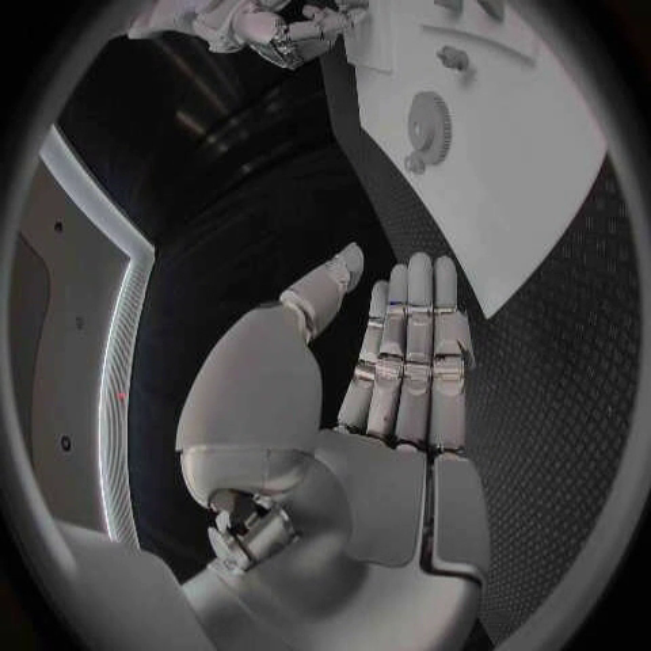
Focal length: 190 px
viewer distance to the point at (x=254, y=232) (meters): 0.92
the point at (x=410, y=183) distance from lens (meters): 0.21
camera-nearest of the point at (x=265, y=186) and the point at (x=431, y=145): point at (x=431, y=145)
